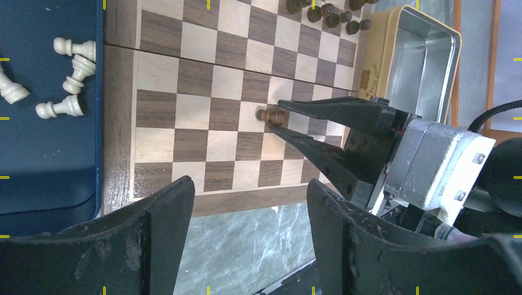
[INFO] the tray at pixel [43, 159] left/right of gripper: Left.
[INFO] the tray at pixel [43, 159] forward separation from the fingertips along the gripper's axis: 0.038 m.
